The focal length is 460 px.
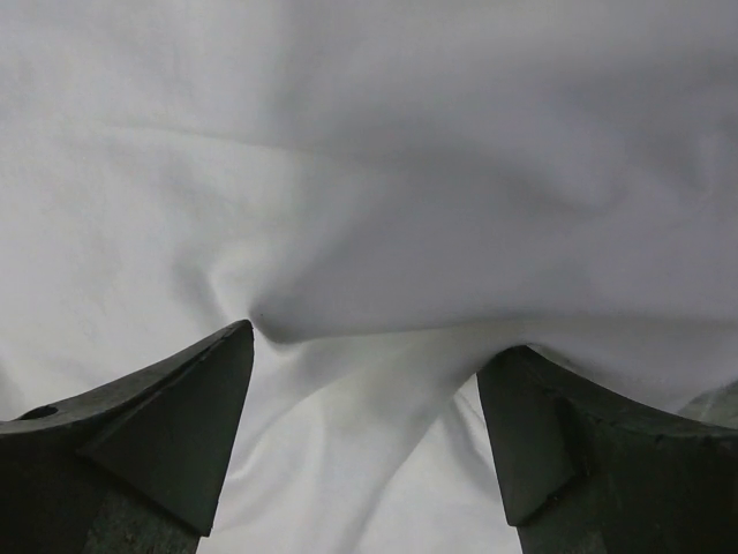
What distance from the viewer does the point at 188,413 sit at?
0.10 metres

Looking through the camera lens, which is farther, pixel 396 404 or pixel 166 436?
pixel 396 404

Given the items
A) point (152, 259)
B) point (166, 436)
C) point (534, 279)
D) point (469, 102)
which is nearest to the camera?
point (166, 436)

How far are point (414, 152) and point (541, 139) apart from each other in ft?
0.10

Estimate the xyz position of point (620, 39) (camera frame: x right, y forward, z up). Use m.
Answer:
(0.053, 0.097, 0.051)

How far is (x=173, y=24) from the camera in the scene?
11.3 centimetres

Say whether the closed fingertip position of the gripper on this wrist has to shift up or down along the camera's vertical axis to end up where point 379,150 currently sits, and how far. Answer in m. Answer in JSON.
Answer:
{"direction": "up", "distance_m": 0.052}

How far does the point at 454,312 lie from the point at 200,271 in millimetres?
88

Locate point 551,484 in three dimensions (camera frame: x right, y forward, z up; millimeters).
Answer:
(32, 82, -38)

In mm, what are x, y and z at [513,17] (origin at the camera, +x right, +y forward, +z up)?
(30, 99, 56)

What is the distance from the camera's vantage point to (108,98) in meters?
0.13

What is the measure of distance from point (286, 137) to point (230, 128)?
1.6cm

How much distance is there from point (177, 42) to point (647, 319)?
152 mm

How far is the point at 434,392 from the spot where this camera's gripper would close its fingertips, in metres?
0.04

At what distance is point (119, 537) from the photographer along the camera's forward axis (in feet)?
0.25

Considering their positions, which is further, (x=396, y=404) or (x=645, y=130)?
(x=396, y=404)

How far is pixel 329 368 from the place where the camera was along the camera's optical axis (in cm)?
17.2

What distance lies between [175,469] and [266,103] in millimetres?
90

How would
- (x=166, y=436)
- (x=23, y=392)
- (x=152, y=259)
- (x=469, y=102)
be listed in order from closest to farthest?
(x=166, y=436) → (x=469, y=102) → (x=152, y=259) → (x=23, y=392)

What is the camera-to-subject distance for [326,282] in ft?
0.49

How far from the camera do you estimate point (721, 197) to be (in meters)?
0.11

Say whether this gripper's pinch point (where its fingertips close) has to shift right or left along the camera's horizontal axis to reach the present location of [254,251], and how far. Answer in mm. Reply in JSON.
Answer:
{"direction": "left", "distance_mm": 35}

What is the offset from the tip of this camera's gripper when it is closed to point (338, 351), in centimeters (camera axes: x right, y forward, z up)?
(-0.9, 1.6, -0.9)

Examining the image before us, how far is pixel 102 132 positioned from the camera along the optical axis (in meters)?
0.13

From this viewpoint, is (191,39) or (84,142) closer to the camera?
(191,39)

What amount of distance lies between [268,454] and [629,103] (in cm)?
19.8

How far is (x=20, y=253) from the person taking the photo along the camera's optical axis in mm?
169
